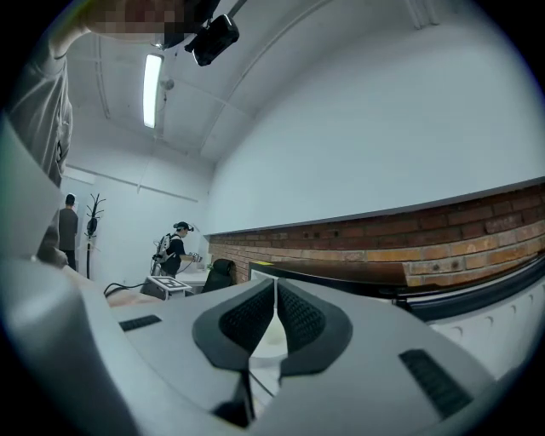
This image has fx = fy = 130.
[INFO] which nearer the surface at column 200, row 128 or the surface at column 249, row 250: the surface at column 249, row 250
[INFO] the surface at column 305, row 198-the surface at column 263, row 116 closer to camera: the surface at column 305, row 198
[INFO] distant one of the surface at column 270, row 134, the surface at column 176, row 205: the surface at column 176, row 205
[INFO] the surface at column 383, row 294 depth from viewpoint: 0.13m
